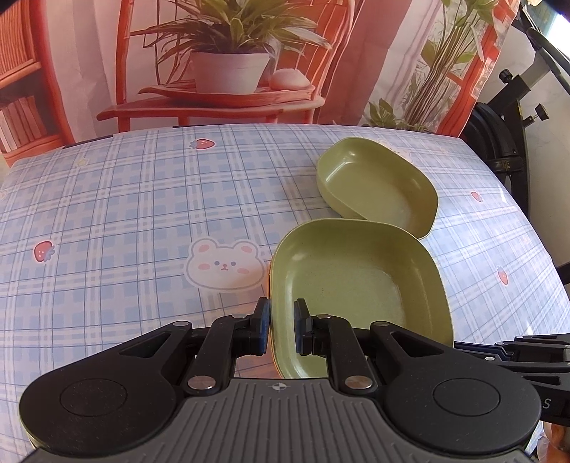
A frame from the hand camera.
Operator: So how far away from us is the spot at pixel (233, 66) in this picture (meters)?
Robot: Looks like 0.390 meters.
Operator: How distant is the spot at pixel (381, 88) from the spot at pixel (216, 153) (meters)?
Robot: Around 0.459 meters.
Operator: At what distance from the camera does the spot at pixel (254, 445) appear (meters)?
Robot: Maybe 0.040 meters.
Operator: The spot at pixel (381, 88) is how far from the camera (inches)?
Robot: Around 20.4 inches.
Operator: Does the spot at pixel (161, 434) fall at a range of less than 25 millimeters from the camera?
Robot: No
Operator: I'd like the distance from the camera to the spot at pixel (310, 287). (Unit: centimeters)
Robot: 20.9 centimeters from the camera.
